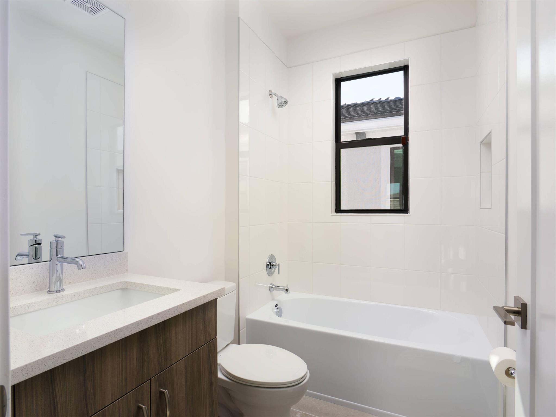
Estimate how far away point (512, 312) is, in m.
0.707
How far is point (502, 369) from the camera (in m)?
1.074
